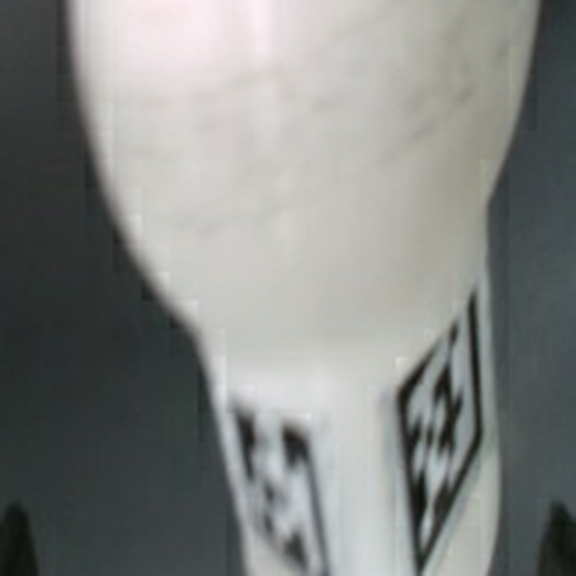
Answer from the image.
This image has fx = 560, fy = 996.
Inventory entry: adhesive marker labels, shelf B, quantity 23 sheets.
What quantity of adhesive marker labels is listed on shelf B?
The listed quantity is 23 sheets.
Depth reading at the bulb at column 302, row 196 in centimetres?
6.0 centimeters.
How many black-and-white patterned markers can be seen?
There are two patterned markers in view.
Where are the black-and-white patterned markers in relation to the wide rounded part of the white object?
The markers are below the wide rounded part, on the narrower section.
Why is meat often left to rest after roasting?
Resting lets the juices settle back through the meat so that less is lost when it is carved.
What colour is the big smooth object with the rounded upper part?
White
